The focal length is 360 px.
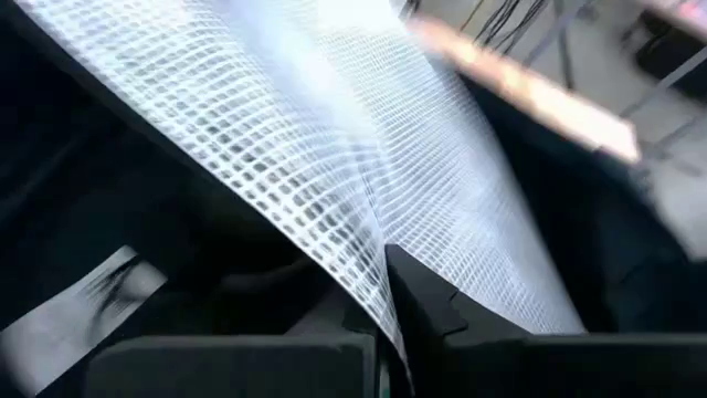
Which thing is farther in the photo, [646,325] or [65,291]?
[646,325]

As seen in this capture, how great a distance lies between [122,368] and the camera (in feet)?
0.11

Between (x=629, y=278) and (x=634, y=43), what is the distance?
3.74 m

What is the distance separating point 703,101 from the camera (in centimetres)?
262.3

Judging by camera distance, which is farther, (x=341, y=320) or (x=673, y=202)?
(x=673, y=202)

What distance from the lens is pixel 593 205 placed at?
0.23 meters

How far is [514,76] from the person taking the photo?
456 mm

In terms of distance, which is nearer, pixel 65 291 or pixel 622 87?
pixel 65 291

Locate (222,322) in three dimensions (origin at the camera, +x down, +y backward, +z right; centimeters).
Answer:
(6.4, -18.6, -6.7)

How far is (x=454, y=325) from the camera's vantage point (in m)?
0.06

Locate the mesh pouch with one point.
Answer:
[373, 257]

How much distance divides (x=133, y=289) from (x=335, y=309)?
0.17 metres

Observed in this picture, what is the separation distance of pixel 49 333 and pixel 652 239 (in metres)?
0.34

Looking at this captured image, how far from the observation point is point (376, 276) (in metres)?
0.08

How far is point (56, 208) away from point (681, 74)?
3.50 meters

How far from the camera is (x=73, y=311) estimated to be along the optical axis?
17.4 centimetres

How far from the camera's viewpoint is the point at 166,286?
190 mm

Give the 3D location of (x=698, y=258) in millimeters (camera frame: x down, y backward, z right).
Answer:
(35, -214, 209)
